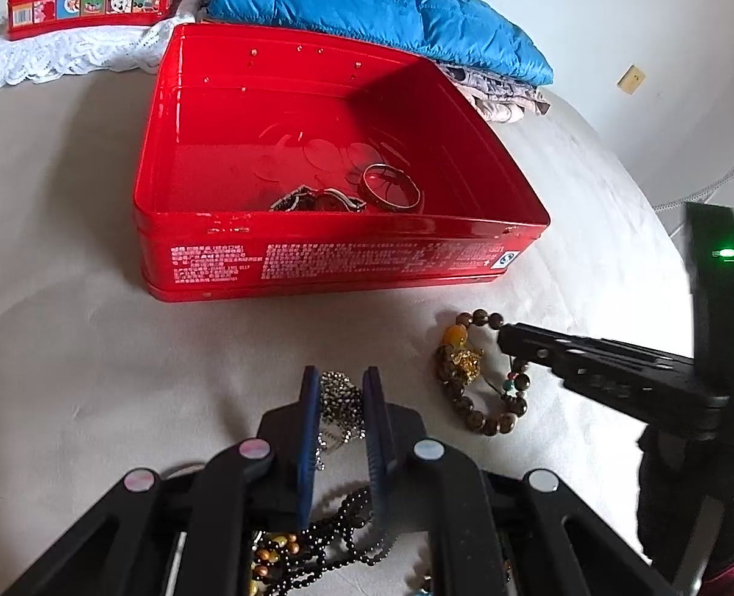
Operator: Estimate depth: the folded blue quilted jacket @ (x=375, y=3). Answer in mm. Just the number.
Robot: 331
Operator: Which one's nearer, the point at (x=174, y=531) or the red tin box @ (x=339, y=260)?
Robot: point at (x=174, y=531)
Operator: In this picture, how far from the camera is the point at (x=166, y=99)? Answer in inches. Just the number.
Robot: 8.1
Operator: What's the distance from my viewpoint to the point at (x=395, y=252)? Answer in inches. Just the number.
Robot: 8.0
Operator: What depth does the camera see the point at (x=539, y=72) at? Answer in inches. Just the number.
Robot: 16.8
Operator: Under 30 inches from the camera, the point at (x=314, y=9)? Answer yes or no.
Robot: Yes
